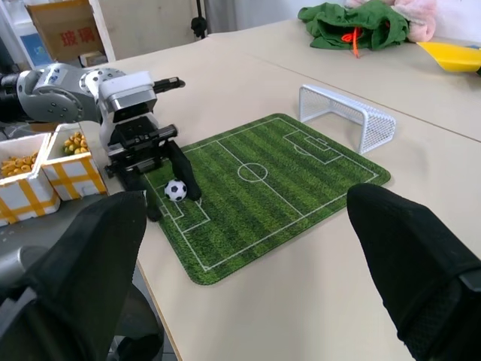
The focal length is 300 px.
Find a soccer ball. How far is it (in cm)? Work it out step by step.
Pixel: (176, 189)
Edge pixels: (168, 182), (183, 198)
Apparent span = √((183 - 168)² + (198 - 182)²) = 22 px
Physical span ≈ 2.3 cm
Depth = focal length · physical span / apparent span = 300 · 2.3 / 22 = 31.4 cm
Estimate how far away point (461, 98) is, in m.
0.451
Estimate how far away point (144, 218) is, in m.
0.100
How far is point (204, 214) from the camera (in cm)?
29.7
